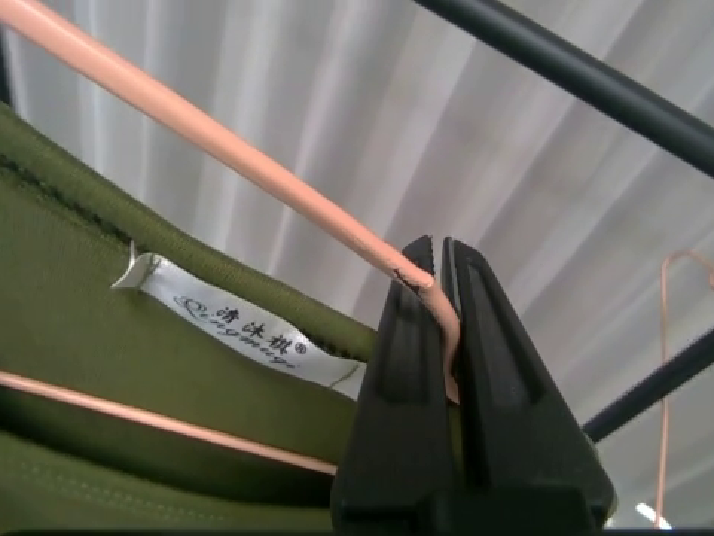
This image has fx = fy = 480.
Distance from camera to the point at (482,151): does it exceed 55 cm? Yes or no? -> yes
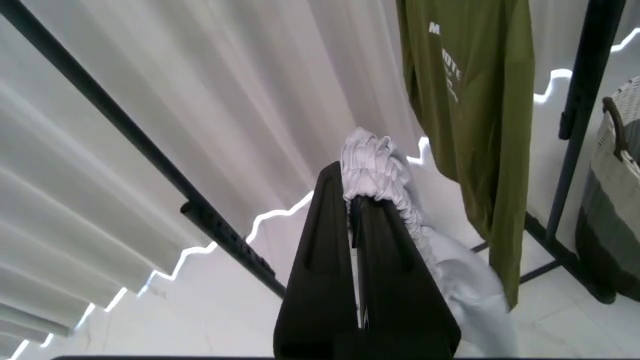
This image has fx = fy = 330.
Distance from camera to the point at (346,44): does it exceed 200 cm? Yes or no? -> no
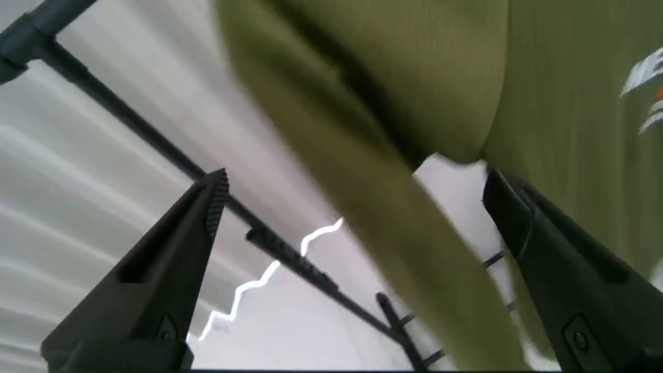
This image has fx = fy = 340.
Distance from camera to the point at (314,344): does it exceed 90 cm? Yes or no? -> yes
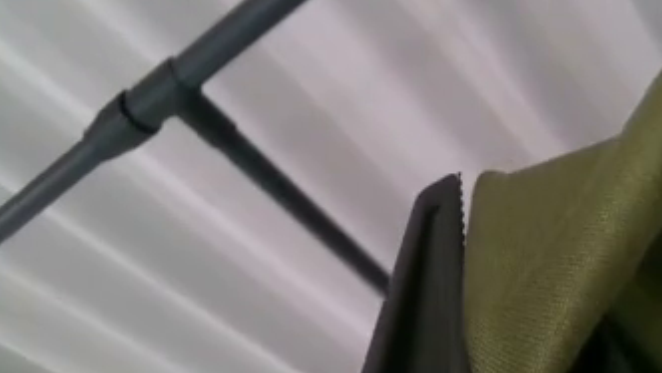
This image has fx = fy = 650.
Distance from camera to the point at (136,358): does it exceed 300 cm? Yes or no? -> no
